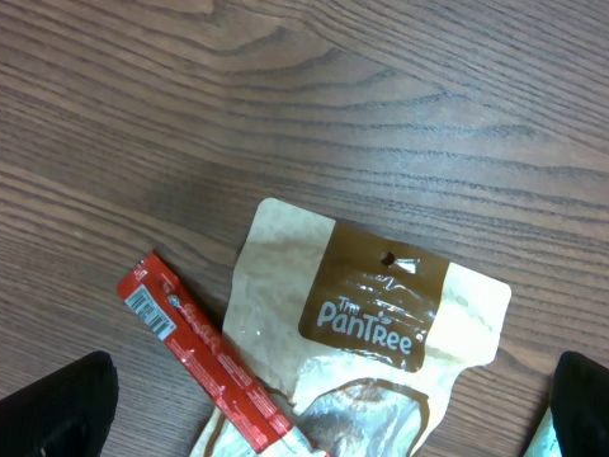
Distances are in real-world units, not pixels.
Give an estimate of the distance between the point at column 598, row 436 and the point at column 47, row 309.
27 centimetres
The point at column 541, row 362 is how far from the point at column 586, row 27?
19 centimetres
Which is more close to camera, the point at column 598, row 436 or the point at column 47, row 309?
the point at column 598, row 436
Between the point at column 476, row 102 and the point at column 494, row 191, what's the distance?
5 centimetres
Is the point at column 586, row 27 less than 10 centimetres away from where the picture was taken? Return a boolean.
false
